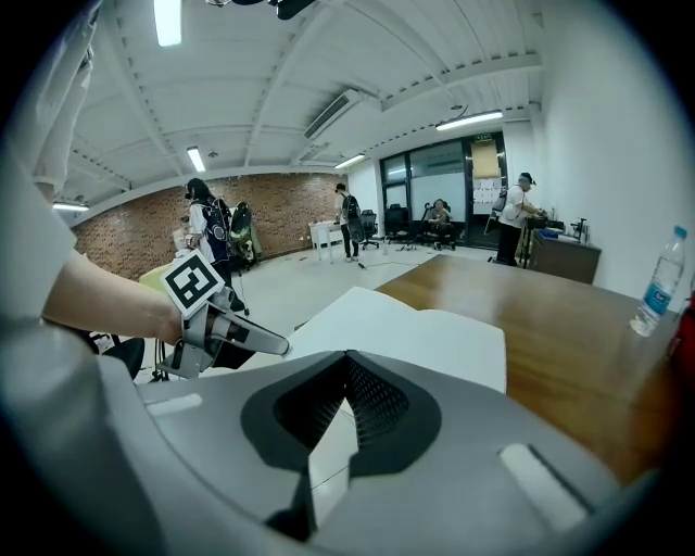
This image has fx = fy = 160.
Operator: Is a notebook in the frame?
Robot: Yes
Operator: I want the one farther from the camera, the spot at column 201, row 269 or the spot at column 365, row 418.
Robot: spot at column 201, row 269
